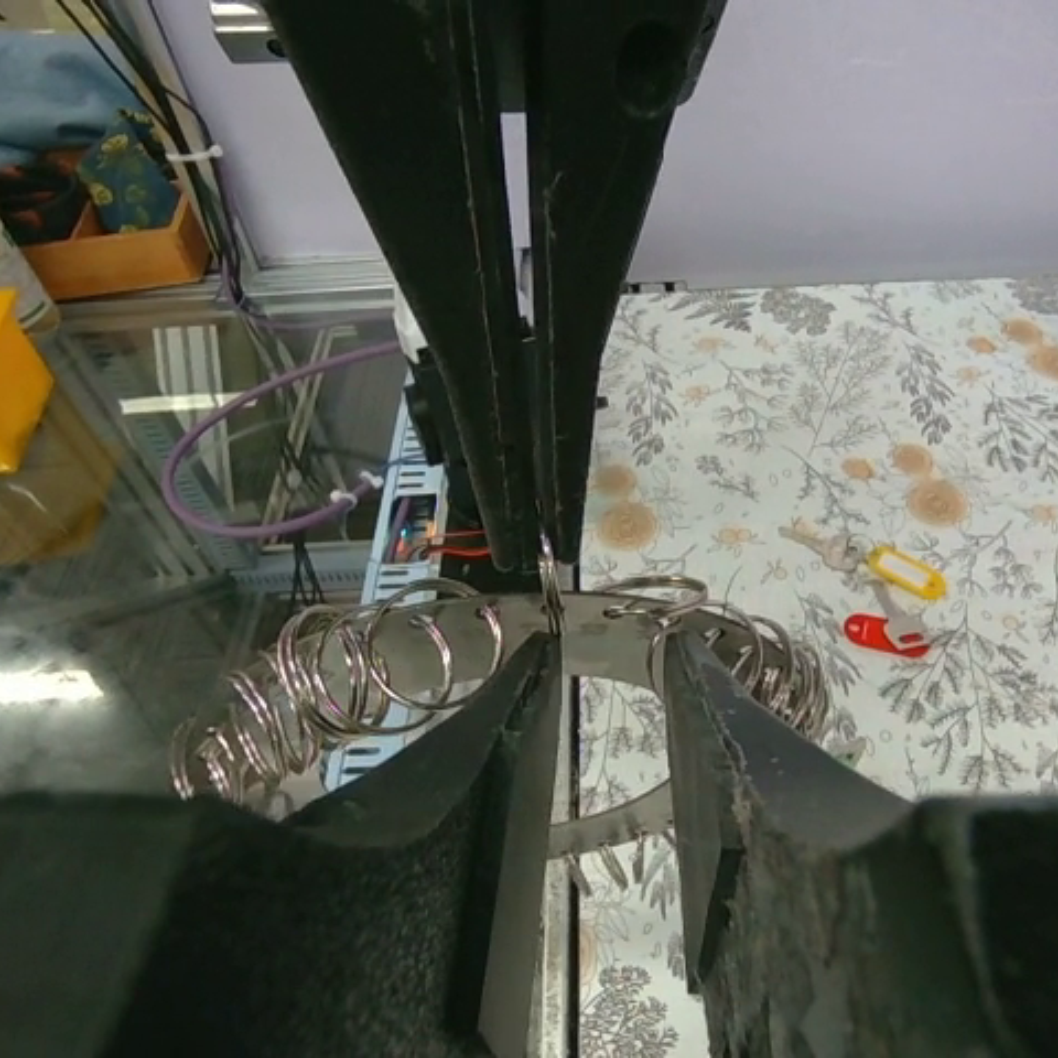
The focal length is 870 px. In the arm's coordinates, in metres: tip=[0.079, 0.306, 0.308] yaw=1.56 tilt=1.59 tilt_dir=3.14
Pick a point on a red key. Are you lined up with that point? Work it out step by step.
Red key: at (867, 633)
Where the gripper would land if lowered straight down: (654, 1027)
Gap right in the picture: about 0.127 m
Gap up in the picture: about 0.201 m
Picture right, in the arm's axes = (cos(yaw), sin(yaw)) = (cos(1.56), sin(1.56)) = (0.011, 1.000)
Picture up, in the arm's axes = (-sin(yaw), cos(yaw)) = (-1.000, 0.011)
Move = gap right * picture right + gap up * picture up = 0.127 * (0.011, 1.000) + 0.201 * (-1.000, 0.011) = (-0.200, 0.129) m
Goal = tip + move = (0.079, 0.306) + (-0.200, 0.129) = (-0.121, 0.435) m
Length of the move = sqrt((-0.200)^2 + 0.129^2) = 0.238 m
Lined up (within 0.02 m)? 0.238 >= 0.02, so no
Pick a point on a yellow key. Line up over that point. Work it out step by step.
Yellow key: at (887, 563)
Where the gripper would land if lowered straight down: (654, 1027)
Gap right in the picture: about 0.146 m
Gap up in the picture: about 0.251 m
Picture right, in the arm's axes = (cos(yaw), sin(yaw)) = (cos(1.56), sin(1.56)) = (0.011, 1.000)
Picture up, in the arm's axes = (-sin(yaw), cos(yaw)) = (-1.000, 0.011)
Move = gap right * picture right + gap up * picture up = 0.146 * (0.011, 1.000) + 0.251 * (-1.000, 0.011) = (-0.249, 0.149) m
Goal = tip + move = (0.079, 0.306) + (-0.249, 0.149) = (-0.170, 0.455) m
Length of the move = sqrt((-0.249)^2 + 0.149^2) = 0.290 m
Lined up before the move (within 0.02 m)? 0.290 >= 0.02, so no
